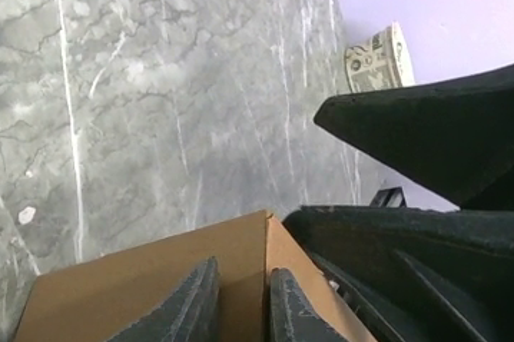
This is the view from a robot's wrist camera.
(1) Does the hand's line of travel pass the plain brown cardboard paper box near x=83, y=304 at a distance of 4 centimetres or less? Yes or no?
Solution: No
